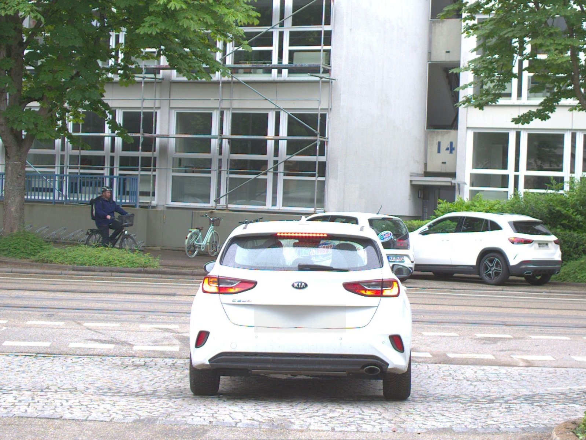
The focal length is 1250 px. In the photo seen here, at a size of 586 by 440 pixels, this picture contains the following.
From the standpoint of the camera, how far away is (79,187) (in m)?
38.2

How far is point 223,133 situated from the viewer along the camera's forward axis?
37078 millimetres

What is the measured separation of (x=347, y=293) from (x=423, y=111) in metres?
32.1

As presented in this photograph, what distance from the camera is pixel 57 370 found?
12.0 meters

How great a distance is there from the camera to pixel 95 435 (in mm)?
8062

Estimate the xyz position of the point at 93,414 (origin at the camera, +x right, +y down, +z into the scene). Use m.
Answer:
(-1.43, 1.38, 8.98)

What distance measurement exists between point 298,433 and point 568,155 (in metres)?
37.9

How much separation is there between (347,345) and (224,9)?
61.0 ft

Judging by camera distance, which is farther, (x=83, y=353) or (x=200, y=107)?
(x=200, y=107)

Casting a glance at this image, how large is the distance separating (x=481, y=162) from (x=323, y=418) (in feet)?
107

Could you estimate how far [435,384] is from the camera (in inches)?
473

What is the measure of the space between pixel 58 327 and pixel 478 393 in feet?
19.8

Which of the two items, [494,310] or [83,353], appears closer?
[83,353]

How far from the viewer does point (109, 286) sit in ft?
69.9

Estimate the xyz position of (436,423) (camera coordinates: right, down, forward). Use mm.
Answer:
(1042, 1475, 9160)

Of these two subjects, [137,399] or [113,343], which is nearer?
[137,399]

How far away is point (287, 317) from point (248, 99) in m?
27.3

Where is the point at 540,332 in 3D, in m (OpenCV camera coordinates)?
(3.30, 1.49, 16.77)

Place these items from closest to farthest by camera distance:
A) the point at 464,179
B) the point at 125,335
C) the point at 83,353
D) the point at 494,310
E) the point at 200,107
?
the point at 83,353, the point at 125,335, the point at 494,310, the point at 200,107, the point at 464,179

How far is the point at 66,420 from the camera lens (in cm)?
868

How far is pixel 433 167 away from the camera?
139ft

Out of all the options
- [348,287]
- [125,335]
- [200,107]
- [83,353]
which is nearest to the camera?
[348,287]

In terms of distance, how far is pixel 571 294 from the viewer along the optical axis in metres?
24.9
